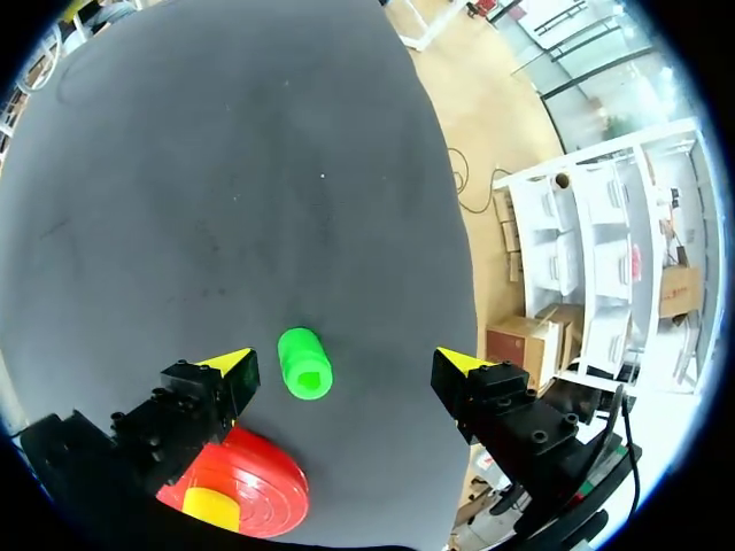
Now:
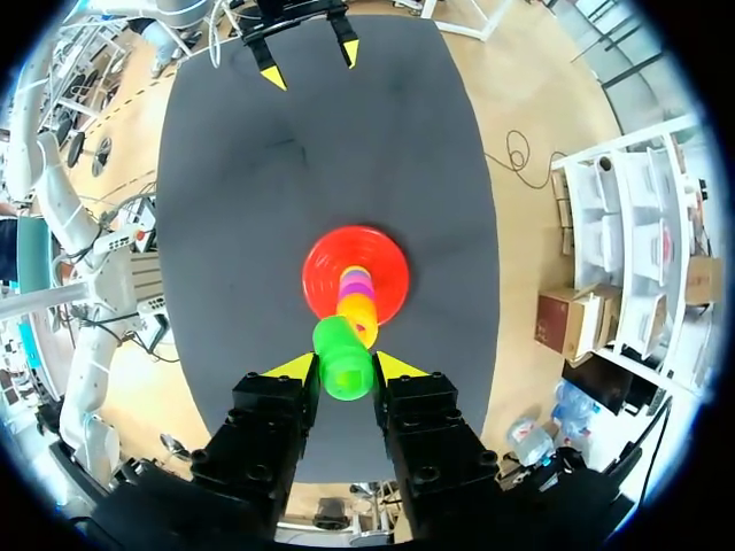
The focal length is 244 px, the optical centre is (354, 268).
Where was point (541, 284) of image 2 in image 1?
[488, 318]
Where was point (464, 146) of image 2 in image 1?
[414, 189]
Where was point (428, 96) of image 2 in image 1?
[332, 78]
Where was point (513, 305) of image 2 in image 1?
hidden
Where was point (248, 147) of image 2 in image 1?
[32, 238]
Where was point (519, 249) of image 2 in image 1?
hidden
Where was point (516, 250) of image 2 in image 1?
hidden
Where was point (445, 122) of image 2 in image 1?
[367, 131]
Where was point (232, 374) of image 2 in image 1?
out of view
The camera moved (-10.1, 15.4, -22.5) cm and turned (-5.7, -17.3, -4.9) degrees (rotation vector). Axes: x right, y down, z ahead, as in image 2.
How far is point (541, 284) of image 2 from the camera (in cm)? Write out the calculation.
Same point in image 1: (488, 318)
Lens distortion: too large to triangulate
Depth by eye ≈ 115.1 cm
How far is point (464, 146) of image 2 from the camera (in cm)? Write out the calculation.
Same point in image 1: (414, 189)
Lens distortion: too large to triangulate
Depth by eye ≈ 37.2 cm
